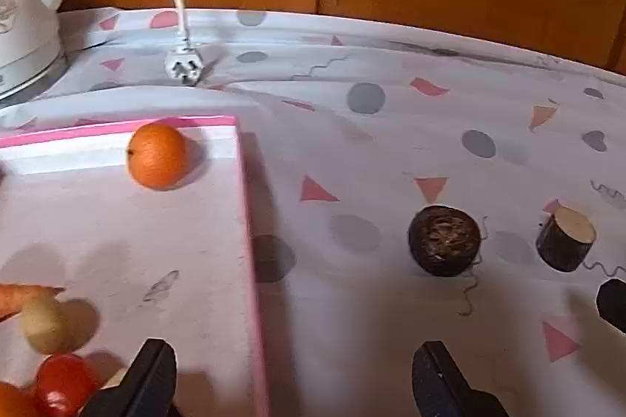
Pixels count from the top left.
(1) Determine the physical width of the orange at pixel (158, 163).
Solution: 3.5 cm wide.
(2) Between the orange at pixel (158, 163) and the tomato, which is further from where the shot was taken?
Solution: The orange is farther.
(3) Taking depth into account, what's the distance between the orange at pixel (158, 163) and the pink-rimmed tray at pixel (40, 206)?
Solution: About 8.5 cm apart.
